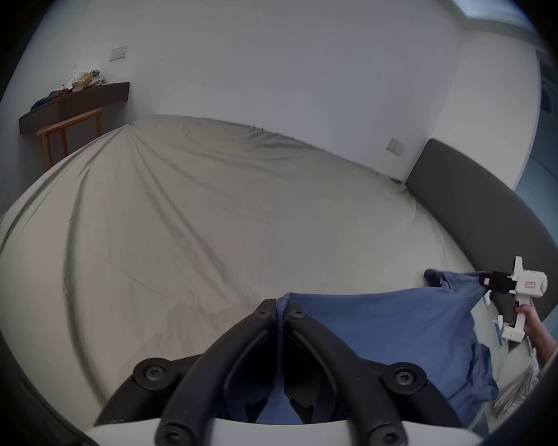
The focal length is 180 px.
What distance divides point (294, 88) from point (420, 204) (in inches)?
44.76

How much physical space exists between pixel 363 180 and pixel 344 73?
690 mm

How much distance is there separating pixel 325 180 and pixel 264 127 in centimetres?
61.4

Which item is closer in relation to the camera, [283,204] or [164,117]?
[283,204]

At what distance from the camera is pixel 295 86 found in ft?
2.788

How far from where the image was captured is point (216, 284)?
0.232 meters

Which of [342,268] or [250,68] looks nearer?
[342,268]

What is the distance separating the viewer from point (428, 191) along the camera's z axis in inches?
39.06

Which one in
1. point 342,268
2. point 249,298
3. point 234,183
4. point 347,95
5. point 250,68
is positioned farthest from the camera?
point 347,95

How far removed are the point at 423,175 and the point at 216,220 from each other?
1468 mm

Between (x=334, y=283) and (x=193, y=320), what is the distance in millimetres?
234

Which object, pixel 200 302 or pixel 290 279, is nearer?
pixel 200 302

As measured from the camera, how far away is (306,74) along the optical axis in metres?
0.799

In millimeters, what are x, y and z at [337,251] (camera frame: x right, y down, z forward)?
(125, 61, 366)

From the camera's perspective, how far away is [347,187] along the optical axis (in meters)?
0.691

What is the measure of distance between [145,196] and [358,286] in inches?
18.56

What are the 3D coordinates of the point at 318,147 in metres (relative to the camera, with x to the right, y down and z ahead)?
(0.263, -0.505, 1.106)

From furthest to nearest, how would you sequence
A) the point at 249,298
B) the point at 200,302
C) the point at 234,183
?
the point at 234,183, the point at 249,298, the point at 200,302

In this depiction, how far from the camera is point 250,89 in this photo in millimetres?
851

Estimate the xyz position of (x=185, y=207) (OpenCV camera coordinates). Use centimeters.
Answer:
(-18.9, -3.1, 32.9)

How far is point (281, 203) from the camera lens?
0.441m

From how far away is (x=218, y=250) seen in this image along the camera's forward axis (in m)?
0.278

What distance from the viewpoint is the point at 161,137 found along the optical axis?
0.572 meters
